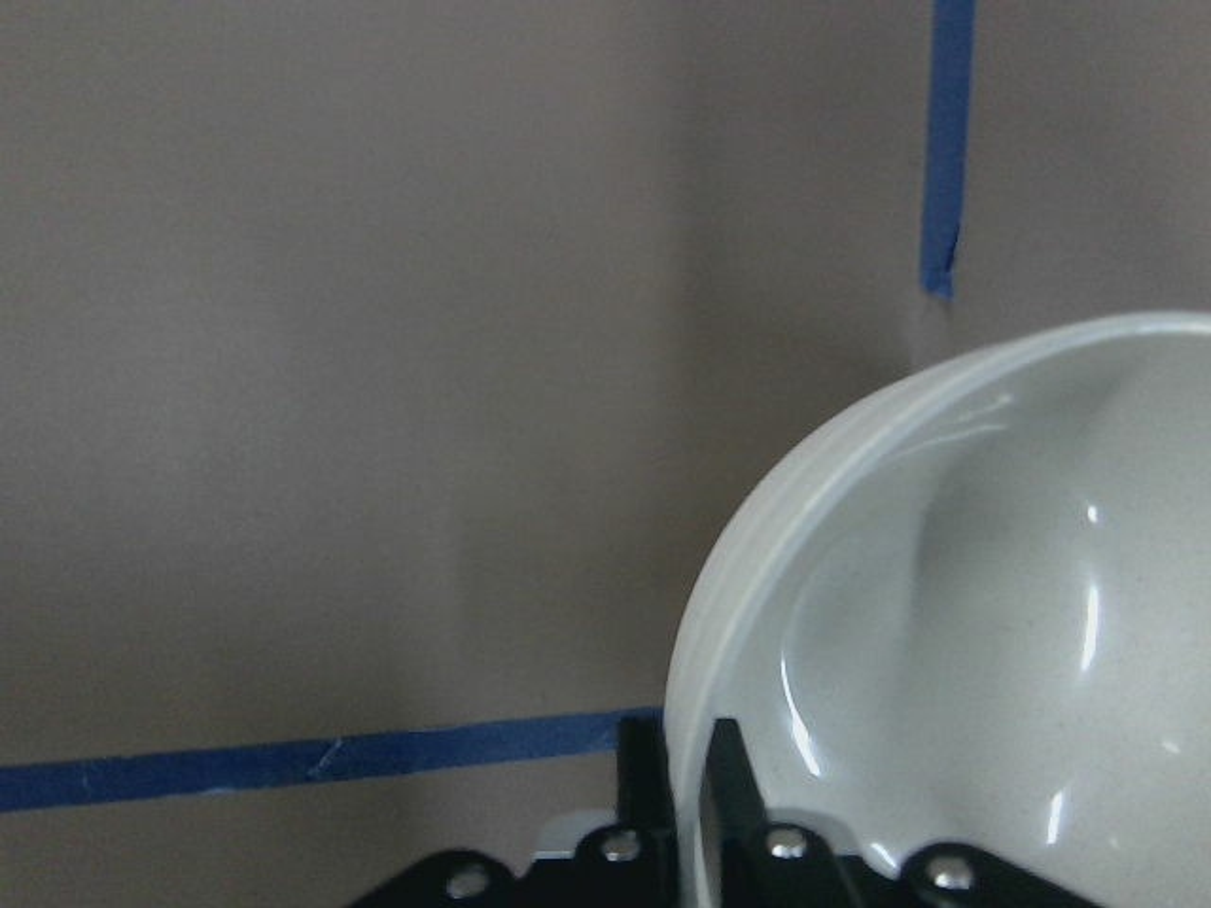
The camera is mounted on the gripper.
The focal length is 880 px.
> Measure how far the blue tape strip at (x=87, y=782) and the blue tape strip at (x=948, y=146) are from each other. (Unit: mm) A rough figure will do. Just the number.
230
